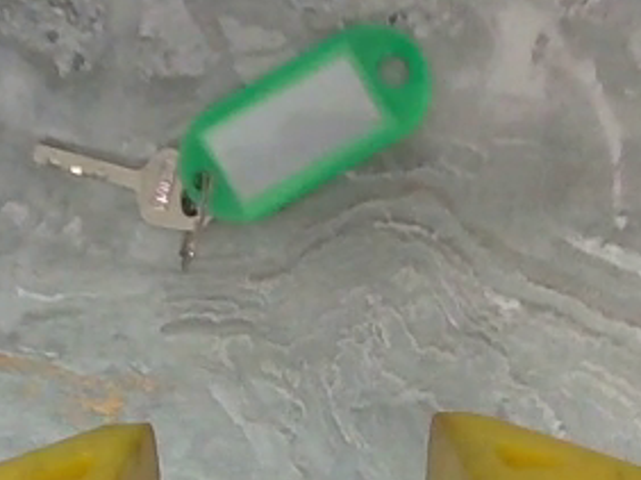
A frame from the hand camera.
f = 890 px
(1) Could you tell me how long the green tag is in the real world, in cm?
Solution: 5.0
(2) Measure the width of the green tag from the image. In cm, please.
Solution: 2.2
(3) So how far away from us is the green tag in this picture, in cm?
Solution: 16.1
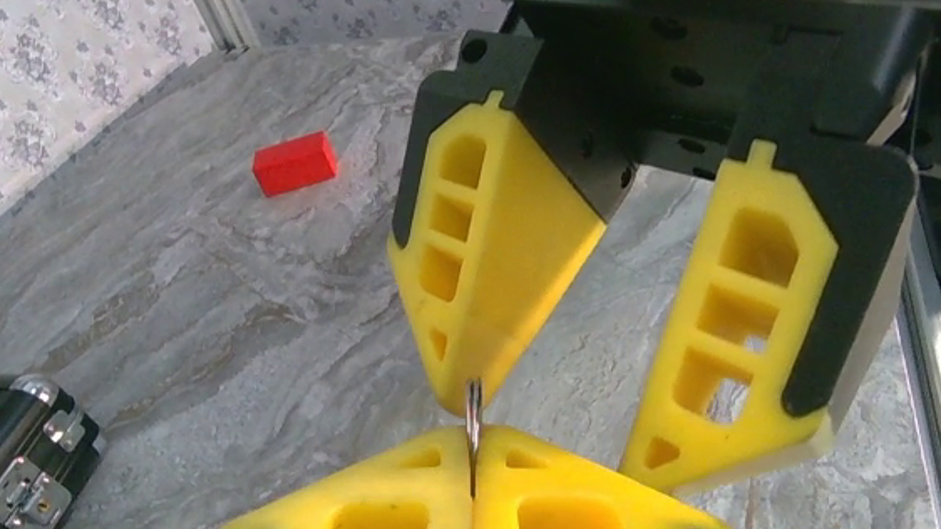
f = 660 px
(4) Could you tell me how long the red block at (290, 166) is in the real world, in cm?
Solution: 6.5
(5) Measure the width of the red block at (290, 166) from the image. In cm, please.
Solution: 3.6
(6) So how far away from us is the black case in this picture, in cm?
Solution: 30.3
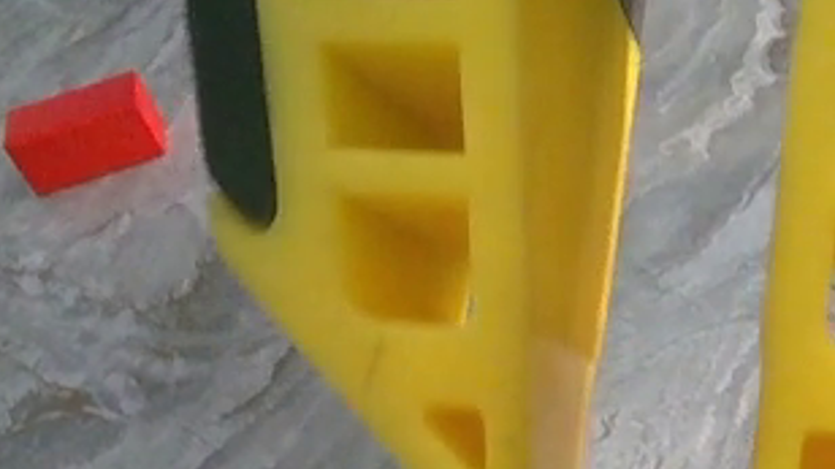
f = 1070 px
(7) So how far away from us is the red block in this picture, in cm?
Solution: 46.1
